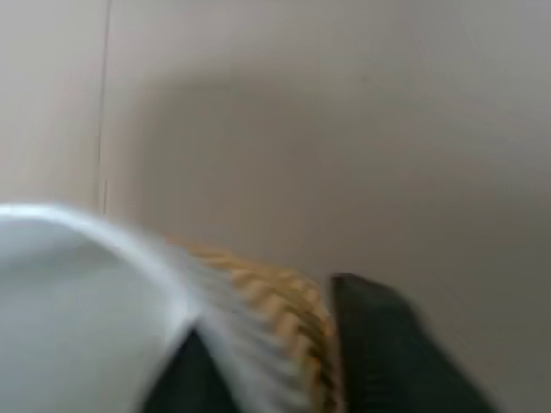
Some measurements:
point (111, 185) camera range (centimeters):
19
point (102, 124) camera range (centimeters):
19
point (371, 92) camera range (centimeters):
14
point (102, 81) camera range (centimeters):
19
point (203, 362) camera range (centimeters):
6
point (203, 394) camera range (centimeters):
6
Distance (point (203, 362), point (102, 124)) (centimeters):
15
